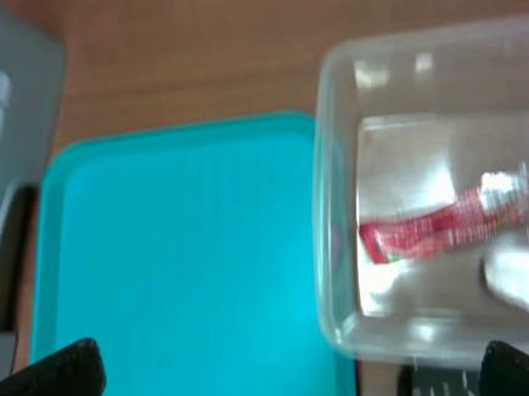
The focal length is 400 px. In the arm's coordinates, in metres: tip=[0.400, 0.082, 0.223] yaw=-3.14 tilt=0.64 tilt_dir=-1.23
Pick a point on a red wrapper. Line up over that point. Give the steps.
Red wrapper: pixel (467, 230)
Where the gripper would land: (360, 308)
Error right in the image: about 0.075 m
Error up in the image: about 0.054 m
Image right, in the arm's axes = (cos(yaw), sin(yaw)) = (cos(-3.14), sin(-3.14)) = (-1.000, -0.002)
Image up, in the arm's axes = (-sin(yaw), cos(yaw)) = (0.002, -1.000)
Move = error right * image right + error up * image up = 0.075 * (-1.000, -0.002) + 0.054 * (0.002, -1.000) = (-0.075, -0.054) m
Target = tip + move = (0.400, 0.082) + (-0.075, -0.054) = (0.325, 0.028) m
Distance to move = sqrt((-0.075)^2 + (-0.054)^2) = 0.092 m
Lined up already (within 0.02 m)? 0.092 >= 0.02, so no
